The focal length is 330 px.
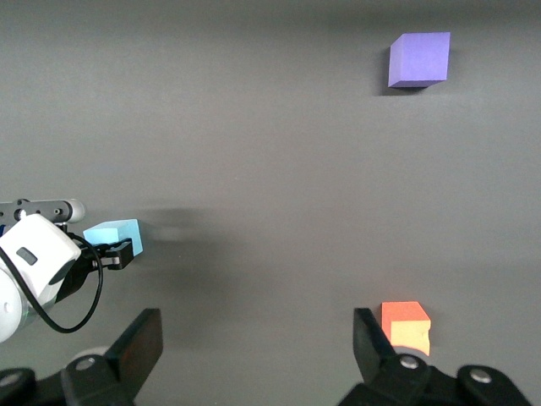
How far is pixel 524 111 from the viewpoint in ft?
1.597

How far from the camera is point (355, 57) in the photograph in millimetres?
490

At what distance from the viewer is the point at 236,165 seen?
0.535m

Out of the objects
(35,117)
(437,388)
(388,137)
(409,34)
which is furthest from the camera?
(35,117)

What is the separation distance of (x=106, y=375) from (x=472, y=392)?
10.9 cm

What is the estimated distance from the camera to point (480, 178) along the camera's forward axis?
51.0 centimetres

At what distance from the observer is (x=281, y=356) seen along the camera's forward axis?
59.7 cm

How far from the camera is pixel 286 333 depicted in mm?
588

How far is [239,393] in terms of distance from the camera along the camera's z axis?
62.0 centimetres

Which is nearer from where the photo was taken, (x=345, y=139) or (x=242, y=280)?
(x=345, y=139)

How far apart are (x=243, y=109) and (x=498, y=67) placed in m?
0.385

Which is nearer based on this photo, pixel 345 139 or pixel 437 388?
pixel 437 388

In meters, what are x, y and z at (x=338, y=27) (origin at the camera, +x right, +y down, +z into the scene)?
(0.098, -0.263, 0.483)

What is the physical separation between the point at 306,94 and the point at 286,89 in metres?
0.032

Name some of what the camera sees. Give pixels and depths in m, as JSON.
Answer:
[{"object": "orange block", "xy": [406, 326], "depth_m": 0.506}]

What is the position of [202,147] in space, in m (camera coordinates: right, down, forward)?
(-0.115, -0.092, 0.534)

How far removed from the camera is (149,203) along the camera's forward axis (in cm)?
55.9

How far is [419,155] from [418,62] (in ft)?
0.465
